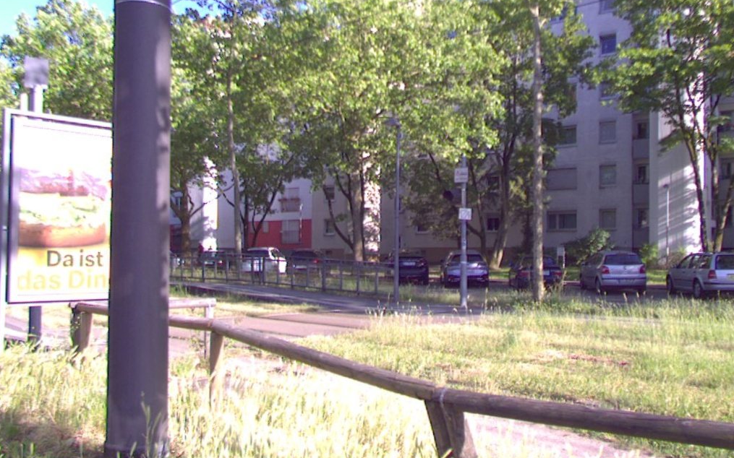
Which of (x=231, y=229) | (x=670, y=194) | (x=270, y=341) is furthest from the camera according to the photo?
(x=231, y=229)

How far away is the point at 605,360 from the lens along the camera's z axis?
876cm

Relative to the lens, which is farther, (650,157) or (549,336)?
(650,157)

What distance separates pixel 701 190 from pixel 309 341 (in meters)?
28.0

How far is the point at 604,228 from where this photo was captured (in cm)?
4585

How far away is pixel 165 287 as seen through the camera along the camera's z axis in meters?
4.15

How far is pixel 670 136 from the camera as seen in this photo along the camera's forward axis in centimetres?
3909

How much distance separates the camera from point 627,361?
8474mm

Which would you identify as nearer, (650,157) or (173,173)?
(173,173)

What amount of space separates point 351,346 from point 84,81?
998 inches

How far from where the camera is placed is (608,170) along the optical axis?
150 feet

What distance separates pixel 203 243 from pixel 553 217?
104ft

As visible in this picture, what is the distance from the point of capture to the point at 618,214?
147ft

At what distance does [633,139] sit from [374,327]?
119 feet

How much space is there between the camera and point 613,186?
4516 cm

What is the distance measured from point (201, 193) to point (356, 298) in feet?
122

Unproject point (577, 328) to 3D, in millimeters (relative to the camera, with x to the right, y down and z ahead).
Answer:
(3616, 1655, 12160)

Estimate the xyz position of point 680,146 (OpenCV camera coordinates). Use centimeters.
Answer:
(1716, -443, 3863)

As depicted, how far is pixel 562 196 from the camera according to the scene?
47396 millimetres

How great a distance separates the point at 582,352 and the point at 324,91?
19373 mm

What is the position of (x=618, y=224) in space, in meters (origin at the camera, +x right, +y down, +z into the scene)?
(15.96, -0.31, 44.81)

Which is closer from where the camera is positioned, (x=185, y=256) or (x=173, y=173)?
(x=173, y=173)

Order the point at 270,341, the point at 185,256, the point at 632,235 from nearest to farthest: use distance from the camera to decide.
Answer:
the point at 270,341 < the point at 185,256 < the point at 632,235
